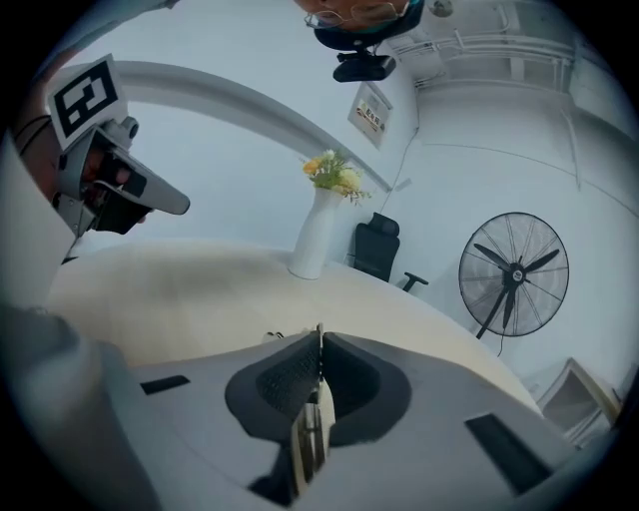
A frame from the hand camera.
What's the distance to the spot at pixel [402, 125] from the camera position (m)?
Its depth is about 1.36 m.

What's the distance to the spot at pixel [448, 303] from the camera position (m)?
Its depth is about 1.20 m.

What's the distance to the spot at pixel [252, 220] from the camera position (m)?
Its depth is about 1.02 m.

What's the distance to the spot at pixel [283, 183] from the camera position (m)?
Its depth is about 1.05 m.

What's the distance to the spot at pixel [440, 270] from the camera position (m)?
Its depth is about 1.30 m.

What's the distance to the spot at pixel [334, 242] from the camera position (m)?
Its depth is about 1.50 m.

depth of the spot at pixel [279, 279]
I need it in m.
The spot at pixel [279, 279] sits about 0.37 m away.

Could you tell me how far apart the spot at pixel [279, 279] and the spot at pixel [252, 220] really are (m)?
0.83 m or so.

